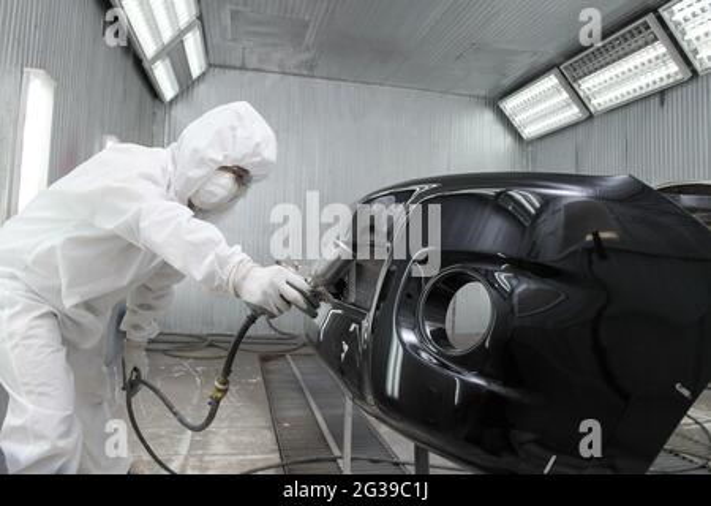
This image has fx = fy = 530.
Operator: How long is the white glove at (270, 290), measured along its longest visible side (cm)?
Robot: It measures roughly 21.9 centimeters.
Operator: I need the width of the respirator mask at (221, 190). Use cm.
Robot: The respirator mask at (221, 190): about 12.3 centimeters.
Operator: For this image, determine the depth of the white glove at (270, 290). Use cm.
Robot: The camera is 151.2 centimeters from the white glove at (270, 290).
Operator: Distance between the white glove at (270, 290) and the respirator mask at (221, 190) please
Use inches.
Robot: Close to 22.5 inches.
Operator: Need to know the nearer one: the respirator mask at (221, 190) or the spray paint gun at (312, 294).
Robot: The spray paint gun, I think.
